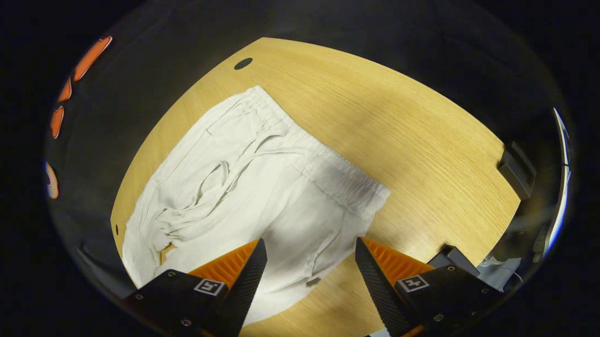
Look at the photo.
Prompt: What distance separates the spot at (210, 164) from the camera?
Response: About 0.24m

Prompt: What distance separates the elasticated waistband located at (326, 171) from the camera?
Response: About 0.18m

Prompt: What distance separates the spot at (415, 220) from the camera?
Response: About 0.14m

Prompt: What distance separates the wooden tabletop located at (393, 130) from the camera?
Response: About 0.18m

